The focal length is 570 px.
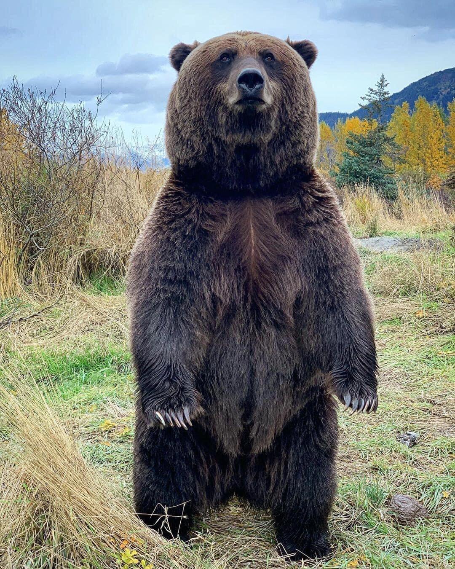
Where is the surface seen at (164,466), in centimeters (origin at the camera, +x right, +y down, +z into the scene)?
(-29, 83, 260)

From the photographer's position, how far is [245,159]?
8.34 ft

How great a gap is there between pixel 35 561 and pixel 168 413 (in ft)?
2.49

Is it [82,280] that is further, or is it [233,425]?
[82,280]

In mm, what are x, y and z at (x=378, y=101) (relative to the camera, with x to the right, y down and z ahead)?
(7438, -8994, 28062)

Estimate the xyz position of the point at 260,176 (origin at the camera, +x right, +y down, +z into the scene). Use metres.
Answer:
(0.15, -0.48, 2.54)

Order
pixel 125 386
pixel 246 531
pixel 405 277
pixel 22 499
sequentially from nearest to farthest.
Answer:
pixel 22 499
pixel 246 531
pixel 125 386
pixel 405 277

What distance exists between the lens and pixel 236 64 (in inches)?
99.7

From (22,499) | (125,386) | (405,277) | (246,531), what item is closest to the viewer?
(22,499)

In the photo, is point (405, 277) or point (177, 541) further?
point (405, 277)

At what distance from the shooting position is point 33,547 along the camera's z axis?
7.48 ft

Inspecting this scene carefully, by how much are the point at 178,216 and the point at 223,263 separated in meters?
0.29

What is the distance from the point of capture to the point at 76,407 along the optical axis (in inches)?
172

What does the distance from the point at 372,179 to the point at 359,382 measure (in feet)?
58.4

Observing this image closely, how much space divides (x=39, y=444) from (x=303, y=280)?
4.42 ft

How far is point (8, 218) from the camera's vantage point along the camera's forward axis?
6.77m

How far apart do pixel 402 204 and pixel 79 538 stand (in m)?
10.9

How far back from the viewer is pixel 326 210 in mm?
2529

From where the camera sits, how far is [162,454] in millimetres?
2590

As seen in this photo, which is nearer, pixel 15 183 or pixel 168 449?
pixel 168 449

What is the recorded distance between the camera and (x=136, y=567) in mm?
2234

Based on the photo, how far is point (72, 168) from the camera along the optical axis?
7.41 metres

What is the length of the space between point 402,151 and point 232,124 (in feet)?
146
